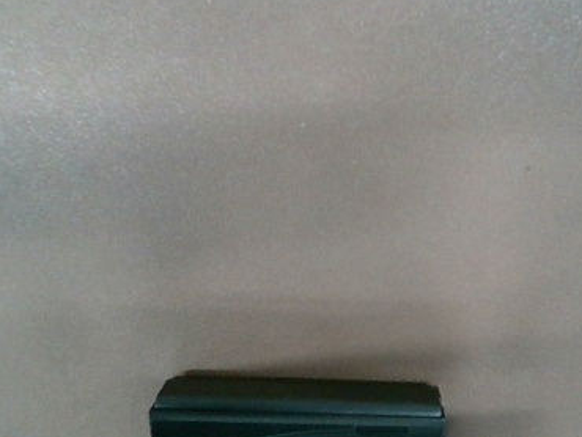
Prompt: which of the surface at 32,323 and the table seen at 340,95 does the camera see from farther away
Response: surface at 32,323

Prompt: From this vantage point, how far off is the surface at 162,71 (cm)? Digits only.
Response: 14.3

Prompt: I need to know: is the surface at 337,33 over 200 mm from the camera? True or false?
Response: false

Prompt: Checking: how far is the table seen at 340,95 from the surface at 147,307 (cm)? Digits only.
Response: 7.2

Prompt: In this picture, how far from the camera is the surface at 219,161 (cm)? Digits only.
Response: 14.7

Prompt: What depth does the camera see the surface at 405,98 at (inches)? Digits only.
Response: 5.4

